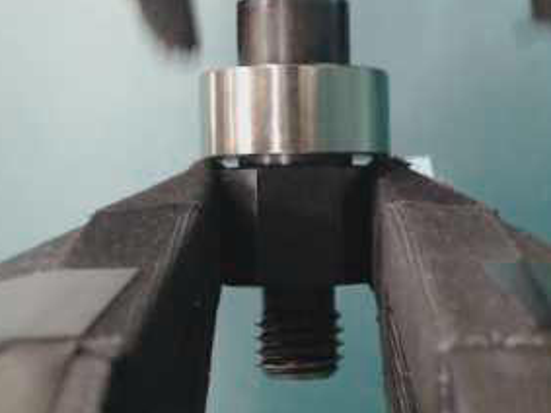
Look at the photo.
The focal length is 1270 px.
<question>What's the depth to the washer seen at <293, 112>? [millimeters] Digits only.</question>
<answer>147</answer>
<question>What's the depth to the spot at pixel <224, 37>? [millimeters] Digits only.</question>
<answer>247</answer>
<question>What's the depth to the spot at pixel <306, 36>? [millimeters] Digits only.</question>
<answer>152</answer>
<question>What's the depth to the spot at pixel <370, 189>? [millimeters] Digits only.</question>
<answer>147</answer>
<question>What's the depth to the spot at pixel <431, 18>? [millimeters] Digits only.</question>
<answer>245</answer>
<question>What's the depth to the spot at pixel <355, 326>? [millimeters] Digits only.</question>
<answer>223</answer>
